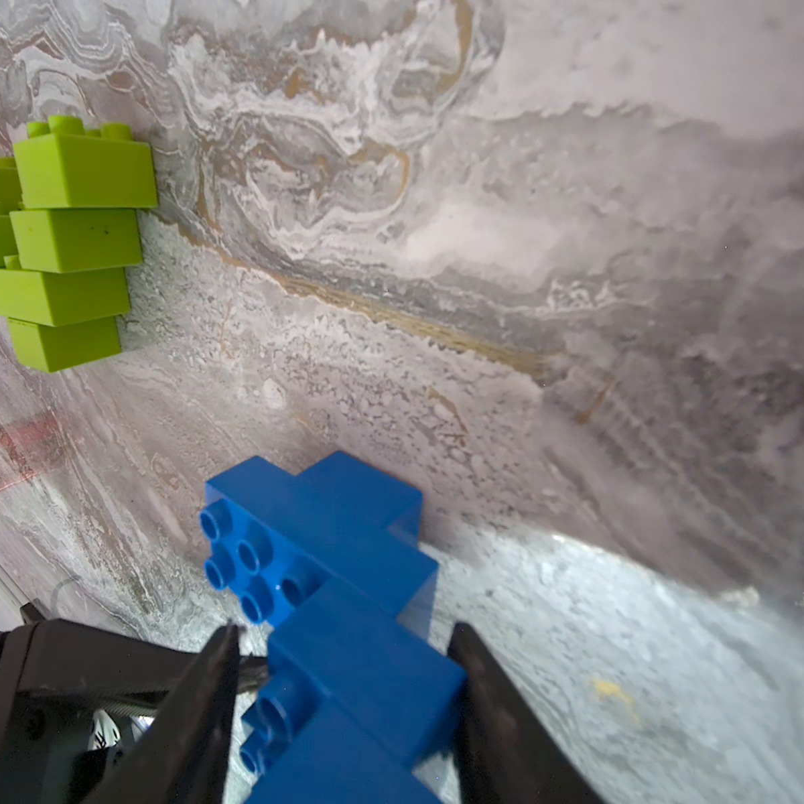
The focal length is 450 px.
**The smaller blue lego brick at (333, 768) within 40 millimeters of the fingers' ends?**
Yep

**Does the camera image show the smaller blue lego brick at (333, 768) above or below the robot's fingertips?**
Below

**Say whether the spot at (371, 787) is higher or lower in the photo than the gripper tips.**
Lower

